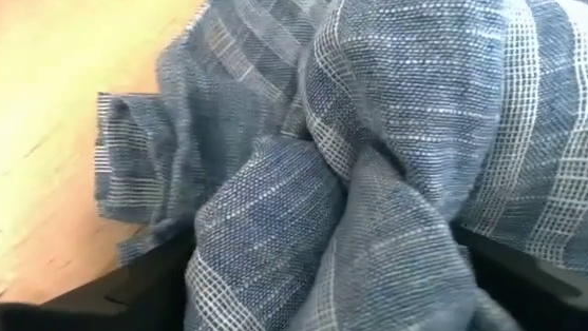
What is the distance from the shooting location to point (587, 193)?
0.09 metres

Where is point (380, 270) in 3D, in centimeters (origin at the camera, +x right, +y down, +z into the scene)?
(1.7, 2.1, 6.8)

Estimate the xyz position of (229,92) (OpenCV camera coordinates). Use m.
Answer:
(-0.020, -0.023, 0.107)

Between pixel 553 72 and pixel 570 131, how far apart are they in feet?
0.05

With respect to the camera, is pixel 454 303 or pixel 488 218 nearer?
pixel 454 303

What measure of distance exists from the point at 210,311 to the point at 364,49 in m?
0.07

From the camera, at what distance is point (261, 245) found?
0.08 meters

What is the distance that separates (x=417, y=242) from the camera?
0.226 ft

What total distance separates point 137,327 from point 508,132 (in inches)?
3.72

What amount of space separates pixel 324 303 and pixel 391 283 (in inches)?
0.55

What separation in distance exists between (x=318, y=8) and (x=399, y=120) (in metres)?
0.05

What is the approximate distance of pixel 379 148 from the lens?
7.9 centimetres

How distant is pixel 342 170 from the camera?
84mm

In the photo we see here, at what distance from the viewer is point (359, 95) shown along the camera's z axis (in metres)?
0.08

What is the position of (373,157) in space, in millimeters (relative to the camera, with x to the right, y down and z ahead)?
(18, -2, 79)

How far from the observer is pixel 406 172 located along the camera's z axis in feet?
0.25

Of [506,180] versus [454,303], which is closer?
[454,303]

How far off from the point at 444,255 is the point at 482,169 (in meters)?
0.03

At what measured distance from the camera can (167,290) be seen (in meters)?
0.07

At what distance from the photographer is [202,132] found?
105 mm

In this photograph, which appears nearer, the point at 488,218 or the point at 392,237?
the point at 392,237
